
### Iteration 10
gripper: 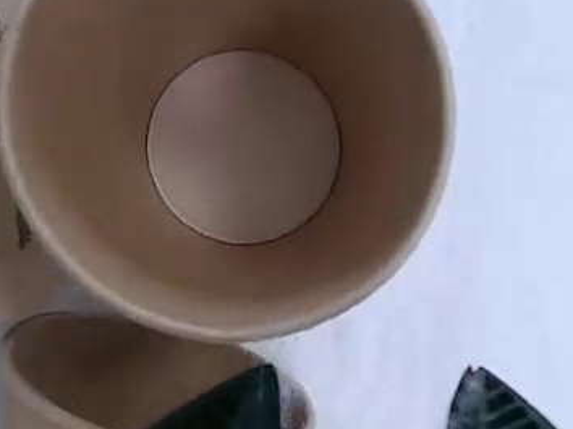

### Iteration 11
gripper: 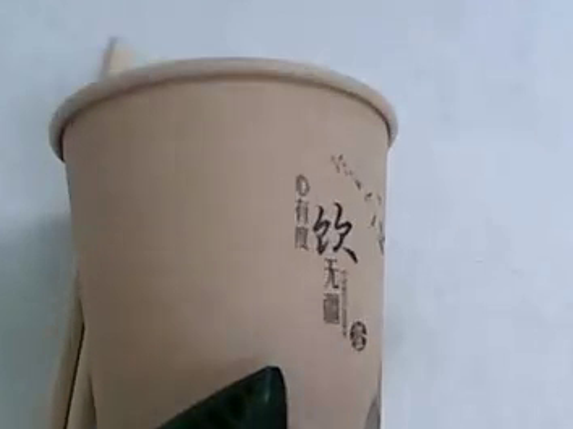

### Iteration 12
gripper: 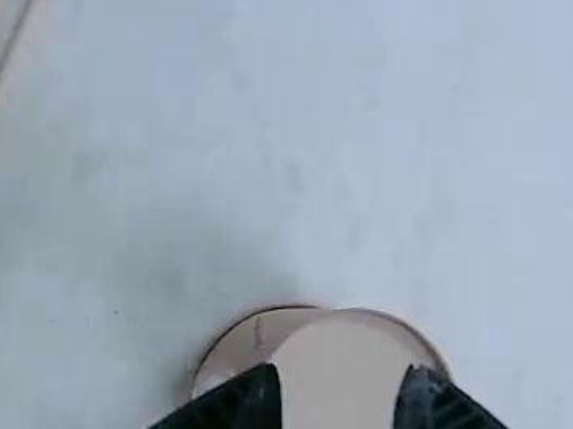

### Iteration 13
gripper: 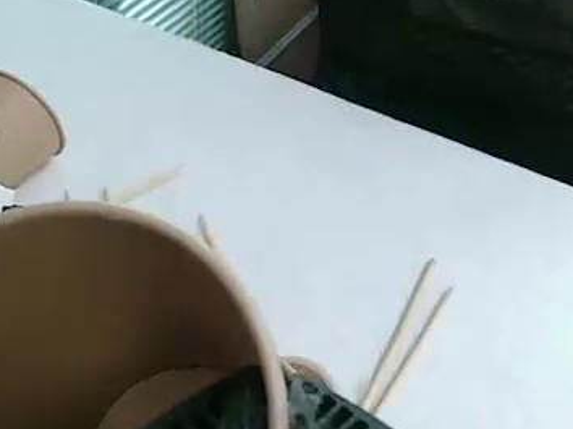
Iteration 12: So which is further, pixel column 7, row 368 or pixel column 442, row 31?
pixel column 442, row 31
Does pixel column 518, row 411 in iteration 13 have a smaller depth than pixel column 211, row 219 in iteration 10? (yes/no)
No
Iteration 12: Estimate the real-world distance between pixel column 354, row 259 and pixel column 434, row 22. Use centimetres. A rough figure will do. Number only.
10
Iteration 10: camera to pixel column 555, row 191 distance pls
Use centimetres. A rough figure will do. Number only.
21
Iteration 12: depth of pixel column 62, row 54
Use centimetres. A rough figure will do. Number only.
27
